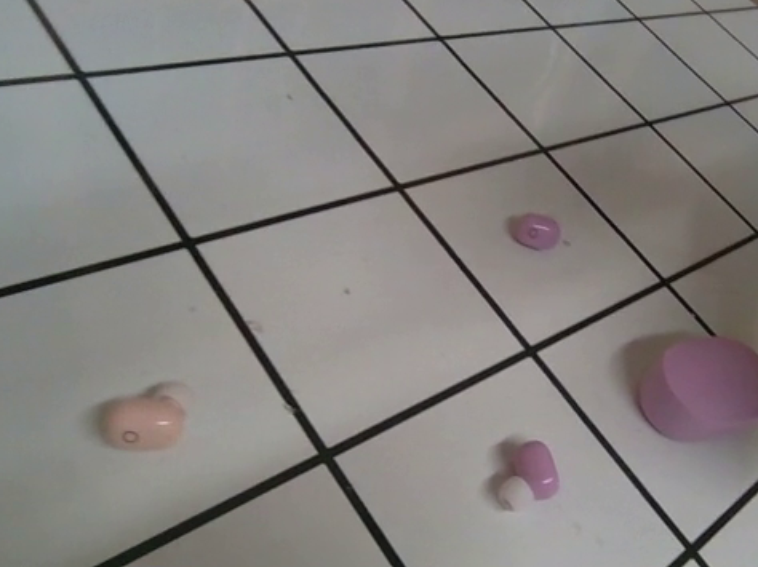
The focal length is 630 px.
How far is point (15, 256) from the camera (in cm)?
21.2
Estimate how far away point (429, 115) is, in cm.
33.0
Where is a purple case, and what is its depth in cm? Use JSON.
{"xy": [709, 388], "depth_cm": 25.6}
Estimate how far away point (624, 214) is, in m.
0.340
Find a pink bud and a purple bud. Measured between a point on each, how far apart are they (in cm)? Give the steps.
Pink bud: at (146, 419), depth ≈ 19.0 cm
Purple bud: at (528, 467), depth ≈ 22.1 cm
Offset across the image ≈ 12.0 cm
Depth offset = 22.1 - 19.0 = 3.1 cm
Total distance = sqrt(offset across the image^2 + depth offset^2) = sqrt(12.0^2 + 3.1^2) = 12.4 cm
